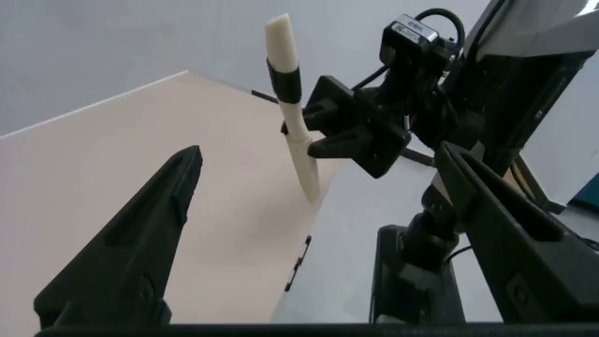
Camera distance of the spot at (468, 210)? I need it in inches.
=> 4.2
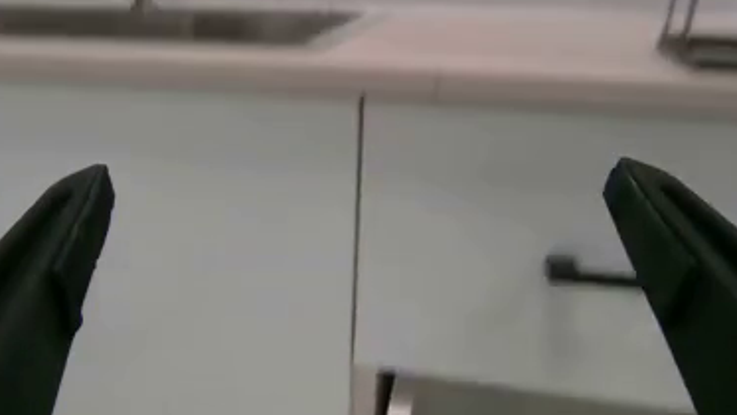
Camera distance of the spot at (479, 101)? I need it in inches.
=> 17.1
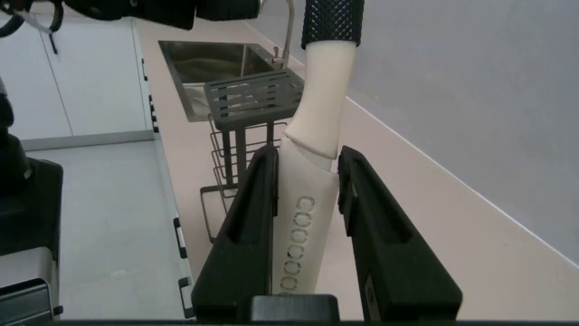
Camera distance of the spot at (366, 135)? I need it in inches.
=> 27.3
